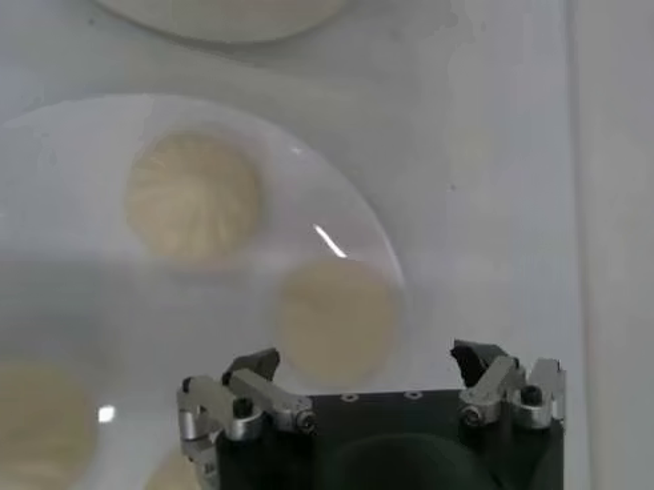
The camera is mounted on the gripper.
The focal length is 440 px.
Input: From this vantage point, how far off is the spot at (49,181)? I need it in centimeters. Roughly is fine.
Output: about 25 centimeters
Input: Which lies at the greater depth: the baozi at pixel (195,199) or the spot at (239,65)?
Output: the spot at (239,65)
Input: From the camera's point of view, is the spot at (392,321) more than 24 centimeters away?
Output: yes
Input: Need depth of the spot at (380,207) from the camera. I need it in centimeters. Roughly is fine.
Output: about 35 centimeters
Input: How far is the spot at (348,373) from me, looking through this camera? I need it in centimeters. Roughly is fine.
Output: about 31 centimeters
